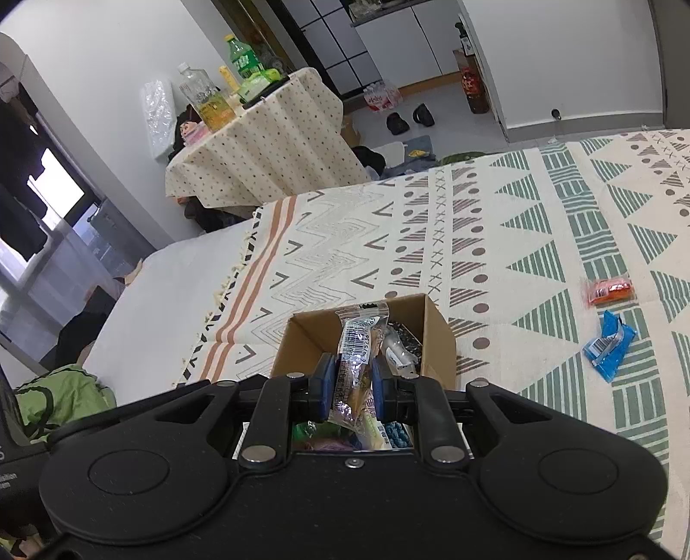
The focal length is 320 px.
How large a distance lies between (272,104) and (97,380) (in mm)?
961

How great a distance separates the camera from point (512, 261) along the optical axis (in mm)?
365

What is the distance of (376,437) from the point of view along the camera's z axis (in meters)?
0.240

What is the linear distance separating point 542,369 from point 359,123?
244.1cm

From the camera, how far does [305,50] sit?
8.369 ft

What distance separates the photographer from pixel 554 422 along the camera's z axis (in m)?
0.060

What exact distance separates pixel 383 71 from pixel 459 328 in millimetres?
2583

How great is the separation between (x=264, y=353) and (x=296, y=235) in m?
0.279

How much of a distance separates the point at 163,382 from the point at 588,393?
679 millimetres

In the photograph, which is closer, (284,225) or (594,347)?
(594,347)

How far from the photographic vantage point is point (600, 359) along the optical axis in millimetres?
226

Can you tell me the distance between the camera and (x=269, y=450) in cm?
5.6

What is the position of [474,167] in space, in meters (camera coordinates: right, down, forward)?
(0.214, -0.207, 0.522)

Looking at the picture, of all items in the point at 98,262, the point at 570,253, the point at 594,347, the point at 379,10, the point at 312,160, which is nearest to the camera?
the point at 594,347

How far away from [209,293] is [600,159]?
819mm

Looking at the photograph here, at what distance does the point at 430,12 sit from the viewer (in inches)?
66.61

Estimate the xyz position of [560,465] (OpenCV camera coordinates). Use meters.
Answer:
(0.040, 0.035, 0.045)

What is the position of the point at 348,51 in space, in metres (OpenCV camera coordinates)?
(-0.061, -2.227, 2.499)

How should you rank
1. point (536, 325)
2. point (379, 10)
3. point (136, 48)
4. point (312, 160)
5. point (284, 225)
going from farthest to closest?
point (379, 10), point (136, 48), point (312, 160), point (284, 225), point (536, 325)

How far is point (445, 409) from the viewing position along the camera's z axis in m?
0.075

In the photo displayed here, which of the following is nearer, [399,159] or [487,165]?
[487,165]

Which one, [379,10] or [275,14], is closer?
[379,10]

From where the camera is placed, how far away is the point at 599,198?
346 mm
